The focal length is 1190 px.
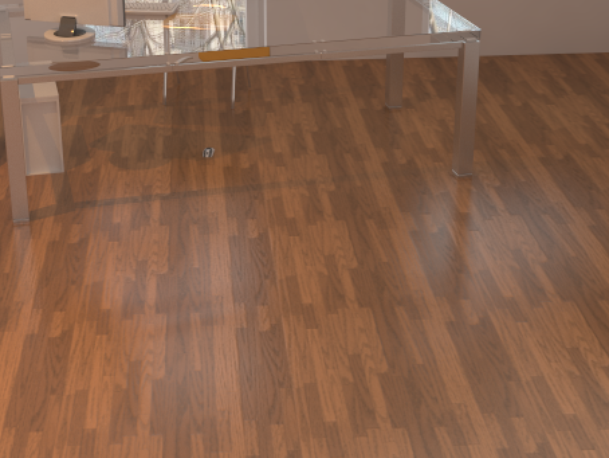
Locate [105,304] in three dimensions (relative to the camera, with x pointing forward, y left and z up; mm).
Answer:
(4733, 794, -299)

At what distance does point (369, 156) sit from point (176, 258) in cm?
147

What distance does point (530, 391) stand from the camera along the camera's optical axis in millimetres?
4235

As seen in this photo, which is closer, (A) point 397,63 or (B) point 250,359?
(B) point 250,359

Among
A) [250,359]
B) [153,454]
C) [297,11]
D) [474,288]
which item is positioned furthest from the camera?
[297,11]

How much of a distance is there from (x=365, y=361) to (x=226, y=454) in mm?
737

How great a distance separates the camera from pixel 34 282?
16.0 feet

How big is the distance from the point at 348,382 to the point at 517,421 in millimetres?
589

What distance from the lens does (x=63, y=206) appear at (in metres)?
5.57

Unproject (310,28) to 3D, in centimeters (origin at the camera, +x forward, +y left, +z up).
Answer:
(562, -3, 95)

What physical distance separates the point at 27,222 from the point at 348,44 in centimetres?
169

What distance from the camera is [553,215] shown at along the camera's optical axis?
18.1ft

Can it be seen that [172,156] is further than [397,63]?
No

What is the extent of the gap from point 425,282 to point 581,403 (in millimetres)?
954

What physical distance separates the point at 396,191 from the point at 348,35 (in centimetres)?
79

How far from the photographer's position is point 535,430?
403 centimetres

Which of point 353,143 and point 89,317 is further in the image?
point 353,143

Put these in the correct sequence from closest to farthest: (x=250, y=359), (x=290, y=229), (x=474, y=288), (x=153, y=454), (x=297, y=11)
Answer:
(x=153, y=454)
(x=250, y=359)
(x=474, y=288)
(x=290, y=229)
(x=297, y=11)

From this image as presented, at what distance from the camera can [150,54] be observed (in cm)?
525

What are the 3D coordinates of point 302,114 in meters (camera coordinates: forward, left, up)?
(6.71, 0.01, 0.64)

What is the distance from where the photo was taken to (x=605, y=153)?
20.4ft

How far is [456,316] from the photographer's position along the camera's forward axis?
469cm

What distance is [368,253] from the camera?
5.17 m
